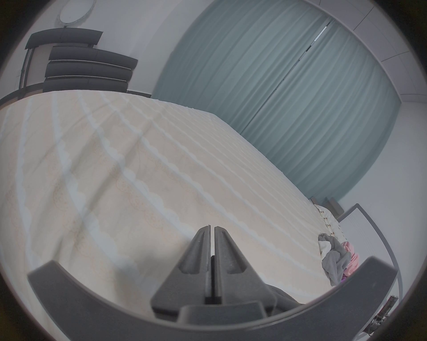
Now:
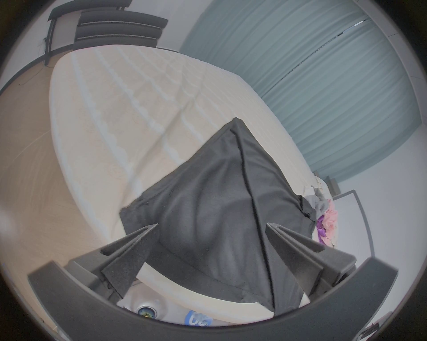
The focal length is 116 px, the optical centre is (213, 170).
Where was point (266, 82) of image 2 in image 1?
[244, 115]
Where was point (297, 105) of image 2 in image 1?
[280, 133]
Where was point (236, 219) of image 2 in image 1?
out of view
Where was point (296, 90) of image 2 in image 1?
[276, 117]
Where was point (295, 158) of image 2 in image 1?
[297, 204]
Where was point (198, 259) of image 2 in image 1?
out of view
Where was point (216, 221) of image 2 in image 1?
out of view
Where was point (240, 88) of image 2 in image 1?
[215, 129]
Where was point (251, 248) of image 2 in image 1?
out of view
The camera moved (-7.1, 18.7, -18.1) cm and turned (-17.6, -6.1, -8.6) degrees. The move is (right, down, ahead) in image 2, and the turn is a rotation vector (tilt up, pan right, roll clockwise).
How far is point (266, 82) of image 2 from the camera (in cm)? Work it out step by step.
Same point in image 1: (244, 115)
Lens distortion: too large to triangulate
Depth: about 113.8 cm
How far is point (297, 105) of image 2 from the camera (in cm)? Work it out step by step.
Same point in image 1: (280, 133)
Lens distortion: too large to triangulate
Depth: about 109.7 cm
